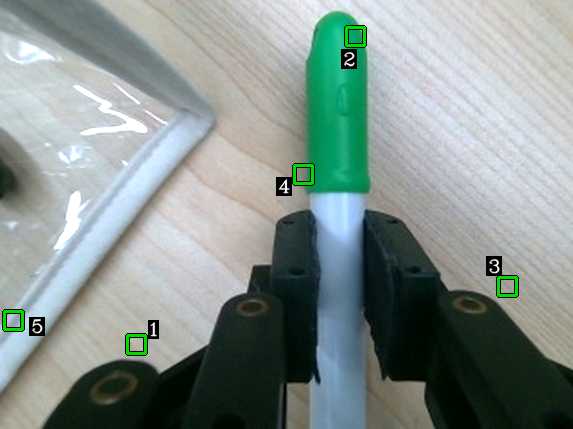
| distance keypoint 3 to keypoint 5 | 143 millimetres |
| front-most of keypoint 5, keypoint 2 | keypoint 2 |
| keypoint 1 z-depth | 117 millimetres |
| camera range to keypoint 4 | 115 millimetres |
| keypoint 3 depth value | 110 millimetres |
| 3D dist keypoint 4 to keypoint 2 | 43 millimetres |
